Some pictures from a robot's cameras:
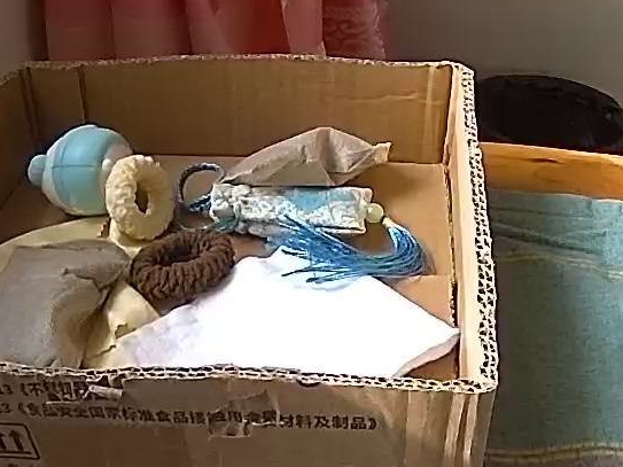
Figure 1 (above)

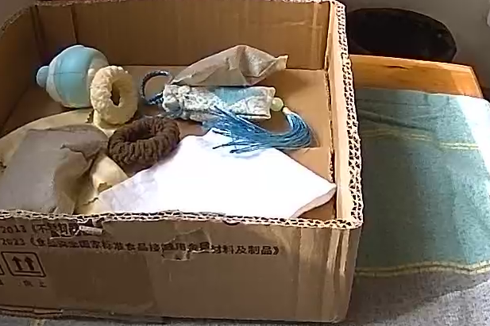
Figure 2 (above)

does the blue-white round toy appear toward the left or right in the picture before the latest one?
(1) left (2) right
(1) left
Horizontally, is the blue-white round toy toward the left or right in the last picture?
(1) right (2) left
(2) left
